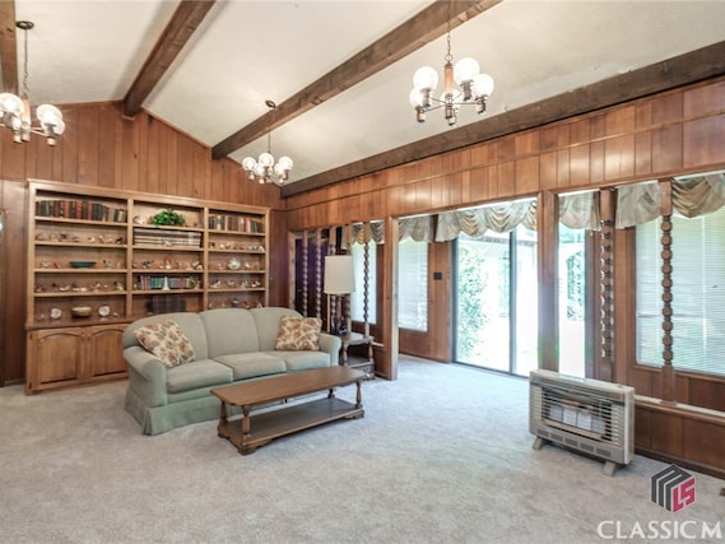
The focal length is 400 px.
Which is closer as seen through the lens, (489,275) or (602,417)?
(602,417)

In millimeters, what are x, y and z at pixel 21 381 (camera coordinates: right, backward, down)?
(-4269, -4868, 1368)

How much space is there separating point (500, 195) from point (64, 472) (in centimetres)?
428

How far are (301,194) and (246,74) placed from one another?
279 cm

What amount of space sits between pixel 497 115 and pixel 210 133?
13.3 feet

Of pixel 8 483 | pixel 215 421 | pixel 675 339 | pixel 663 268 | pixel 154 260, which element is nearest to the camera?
pixel 8 483

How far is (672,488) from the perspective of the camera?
2.67 meters

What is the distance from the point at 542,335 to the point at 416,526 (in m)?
2.22

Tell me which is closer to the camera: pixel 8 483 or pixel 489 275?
pixel 8 483

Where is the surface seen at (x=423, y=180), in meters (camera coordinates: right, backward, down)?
(0.73, -4.84, -1.10)

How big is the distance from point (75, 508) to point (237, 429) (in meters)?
1.17

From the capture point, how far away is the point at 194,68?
4325mm

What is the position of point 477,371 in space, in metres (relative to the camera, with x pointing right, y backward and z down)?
(1.64, -5.82, 1.42)

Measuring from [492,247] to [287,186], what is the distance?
359 cm

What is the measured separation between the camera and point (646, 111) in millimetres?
3167

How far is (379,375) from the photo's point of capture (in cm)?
542

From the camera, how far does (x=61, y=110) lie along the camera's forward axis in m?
5.04

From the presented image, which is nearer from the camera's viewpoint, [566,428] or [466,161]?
[566,428]

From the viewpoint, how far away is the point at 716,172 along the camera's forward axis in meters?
2.97

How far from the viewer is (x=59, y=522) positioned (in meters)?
2.15

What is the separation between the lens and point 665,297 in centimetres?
313

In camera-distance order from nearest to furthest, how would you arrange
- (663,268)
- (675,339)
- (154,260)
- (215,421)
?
(663,268) → (215,421) → (675,339) → (154,260)

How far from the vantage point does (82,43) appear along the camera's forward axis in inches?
146
